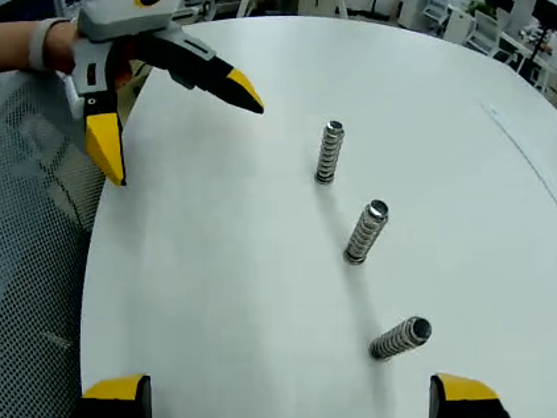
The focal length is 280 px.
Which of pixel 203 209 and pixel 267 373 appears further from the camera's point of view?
pixel 203 209

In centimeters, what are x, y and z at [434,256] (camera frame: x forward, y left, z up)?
(20.1, -12.9, -3.6)

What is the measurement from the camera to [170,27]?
216 mm

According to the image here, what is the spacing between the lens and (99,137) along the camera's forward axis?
0.463 ft

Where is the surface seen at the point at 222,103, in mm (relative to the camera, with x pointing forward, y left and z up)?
(328, 70, 134)

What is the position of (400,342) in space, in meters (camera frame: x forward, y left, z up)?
(0.125, -0.065, -0.069)

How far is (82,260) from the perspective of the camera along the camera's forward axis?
226 mm

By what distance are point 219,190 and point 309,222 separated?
0.082 m

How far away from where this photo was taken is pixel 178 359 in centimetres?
15.2

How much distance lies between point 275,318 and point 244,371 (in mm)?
40

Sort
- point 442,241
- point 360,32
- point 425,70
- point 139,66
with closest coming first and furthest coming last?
point 442,241 < point 425,70 < point 360,32 < point 139,66

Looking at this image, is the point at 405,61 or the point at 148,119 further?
the point at 405,61

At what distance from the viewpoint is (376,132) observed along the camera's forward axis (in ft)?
0.980

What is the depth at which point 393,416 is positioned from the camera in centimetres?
12.9

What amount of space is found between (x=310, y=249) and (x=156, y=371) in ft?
0.460

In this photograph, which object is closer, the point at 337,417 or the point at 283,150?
the point at 337,417

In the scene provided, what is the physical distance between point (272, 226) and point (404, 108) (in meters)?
0.265

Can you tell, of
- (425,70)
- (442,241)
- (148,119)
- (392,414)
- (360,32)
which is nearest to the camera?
(392,414)

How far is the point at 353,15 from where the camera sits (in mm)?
3515

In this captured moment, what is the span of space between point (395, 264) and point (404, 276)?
0.012m

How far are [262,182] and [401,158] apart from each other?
5.91 inches

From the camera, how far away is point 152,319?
0.168 metres

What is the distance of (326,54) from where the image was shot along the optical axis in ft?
1.459
